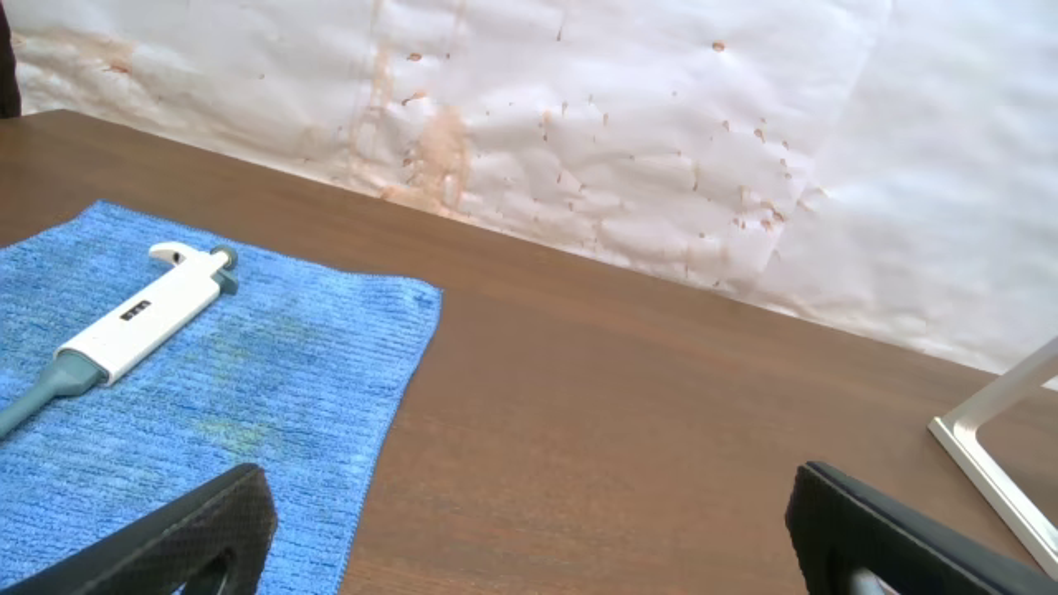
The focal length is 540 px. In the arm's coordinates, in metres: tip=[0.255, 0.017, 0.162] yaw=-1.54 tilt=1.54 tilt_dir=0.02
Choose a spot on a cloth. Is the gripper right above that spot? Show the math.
Cloth: at (270, 387)
Going straight down, the gripper lands: below the image
Gap right in the image ~ -0.122 m
Gap up in the image ~ 0.184 m
Image right, in the arm's axes = (cos(yaw), sin(yaw)) = (cos(-1.54), sin(-1.54)) = (0.031, -1.000)
Image up, in the arm's axes = (-sin(yaw), cos(yaw)) = (1.000, 0.031)
Move = gap right * image right + gap up * image up = -0.122 * (0.031, -1.000) + 0.184 * (1.000, 0.031) = (0.180, 0.128) m
New position = tip + move = (0.255, 0.017) + (0.180, 0.128) = (0.435, 0.145) m
Distance to move = sqrt(0.180**2 + 0.128**2) = 0.221 m
Lined up (within 0.02 m)? 0.221 >= 0.02, so no
